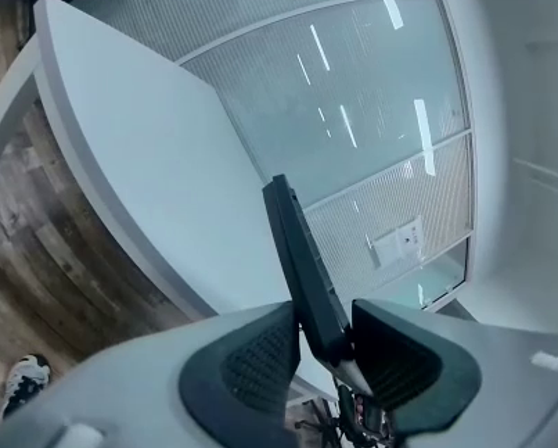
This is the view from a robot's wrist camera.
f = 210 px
As far as I can tell, pixel <514, 197> is 1.62 m from the camera.
Measured from the camera, pixel <446, 239> is 1.85 m away.
Between pixel <477, 174> and pixel <249, 96>, the greater distance from the camera belongs to pixel <477, 174>.
The camera is separated from pixel <243, 17> by 0.96 m.
Measured from the camera, pixel <201, 85> is 0.88 m away.
The distance between the lens and pixel <180, 146> is 0.51 m.
